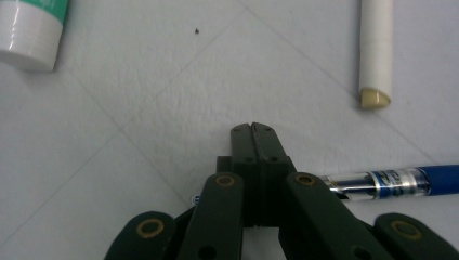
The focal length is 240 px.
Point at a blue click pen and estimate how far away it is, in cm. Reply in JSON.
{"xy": [431, 181], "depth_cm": 9.7}
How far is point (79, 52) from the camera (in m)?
0.131
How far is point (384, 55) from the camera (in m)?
0.101
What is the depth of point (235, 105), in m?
0.116
